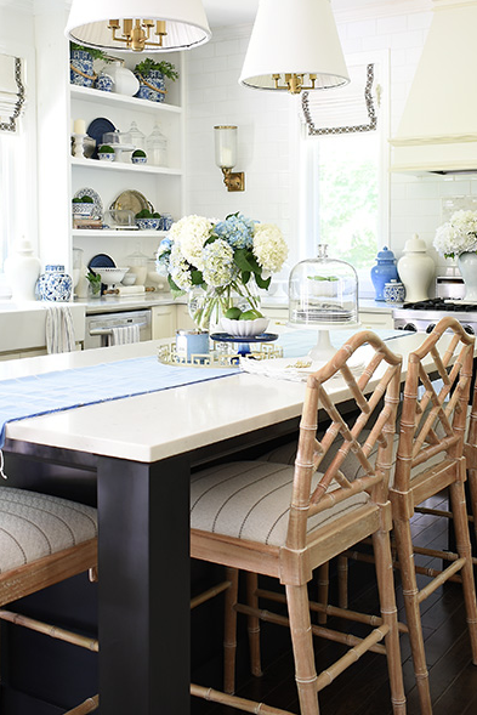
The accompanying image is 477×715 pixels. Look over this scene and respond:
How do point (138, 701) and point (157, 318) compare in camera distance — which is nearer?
point (138, 701)

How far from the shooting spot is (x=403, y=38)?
5.30 metres

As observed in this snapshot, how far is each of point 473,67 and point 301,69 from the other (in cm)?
245

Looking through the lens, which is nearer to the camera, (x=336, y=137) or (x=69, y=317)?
(x=69, y=317)

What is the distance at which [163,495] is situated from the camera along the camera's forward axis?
1.71m

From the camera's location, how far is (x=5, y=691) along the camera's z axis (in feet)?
7.72

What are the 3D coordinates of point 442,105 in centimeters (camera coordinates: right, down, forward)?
(114, -141, 486)

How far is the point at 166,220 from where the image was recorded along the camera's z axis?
20.1ft

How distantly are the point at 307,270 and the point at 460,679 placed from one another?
1.29m

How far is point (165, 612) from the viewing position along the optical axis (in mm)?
1744

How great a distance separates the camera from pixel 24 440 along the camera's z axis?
5.95 feet

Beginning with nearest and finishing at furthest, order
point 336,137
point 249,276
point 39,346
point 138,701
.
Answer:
point 138,701 → point 249,276 → point 39,346 → point 336,137

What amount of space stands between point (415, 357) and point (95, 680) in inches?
44.0

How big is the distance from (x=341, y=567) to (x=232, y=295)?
3.18ft

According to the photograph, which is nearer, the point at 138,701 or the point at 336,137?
the point at 138,701

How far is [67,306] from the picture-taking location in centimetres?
481

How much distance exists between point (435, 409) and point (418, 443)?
0.40 feet

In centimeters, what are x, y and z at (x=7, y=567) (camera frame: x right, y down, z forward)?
(-47, 42, 183)

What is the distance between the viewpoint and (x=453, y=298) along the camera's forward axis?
5260 millimetres

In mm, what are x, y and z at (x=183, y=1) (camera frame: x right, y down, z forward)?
(-133, -868, 2096)

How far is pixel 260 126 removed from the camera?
19.5ft

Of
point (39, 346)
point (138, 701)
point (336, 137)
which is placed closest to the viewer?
point (138, 701)

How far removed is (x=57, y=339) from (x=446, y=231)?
224 cm
